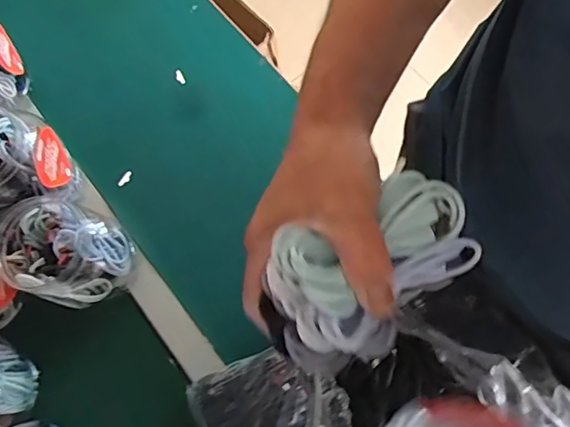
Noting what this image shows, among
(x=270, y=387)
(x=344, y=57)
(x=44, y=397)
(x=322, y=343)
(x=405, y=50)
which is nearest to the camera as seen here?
(x=322, y=343)

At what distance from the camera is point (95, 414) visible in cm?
59.9

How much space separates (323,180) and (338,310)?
0.076m

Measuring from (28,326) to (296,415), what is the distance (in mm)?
331

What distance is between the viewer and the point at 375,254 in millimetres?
277

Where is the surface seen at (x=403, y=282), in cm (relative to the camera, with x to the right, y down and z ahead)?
(7.0, 4.0, 30.1)

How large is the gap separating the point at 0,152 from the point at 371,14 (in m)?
0.407

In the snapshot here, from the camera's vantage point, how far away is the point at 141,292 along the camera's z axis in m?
0.620

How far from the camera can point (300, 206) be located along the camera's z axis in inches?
11.64

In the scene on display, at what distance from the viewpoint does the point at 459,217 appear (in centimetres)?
30.8

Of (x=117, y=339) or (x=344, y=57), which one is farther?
(x=117, y=339)

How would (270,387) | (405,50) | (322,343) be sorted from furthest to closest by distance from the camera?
(270,387) → (405,50) → (322,343)

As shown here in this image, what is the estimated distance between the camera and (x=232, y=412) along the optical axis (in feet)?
1.729

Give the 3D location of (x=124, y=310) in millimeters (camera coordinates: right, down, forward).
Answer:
(-200, 121, 636)

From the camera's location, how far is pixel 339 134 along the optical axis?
1.006 feet

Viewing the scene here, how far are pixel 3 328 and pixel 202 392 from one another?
24.4 cm

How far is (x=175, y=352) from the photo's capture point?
0.607 metres

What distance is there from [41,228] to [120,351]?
19.0 centimetres

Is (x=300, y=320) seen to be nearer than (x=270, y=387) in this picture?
Yes

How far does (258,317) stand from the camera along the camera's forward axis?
311 millimetres

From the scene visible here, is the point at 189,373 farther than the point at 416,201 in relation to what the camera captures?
Yes

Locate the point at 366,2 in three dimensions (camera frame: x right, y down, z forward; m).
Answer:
(0.051, -0.131, 0.318)
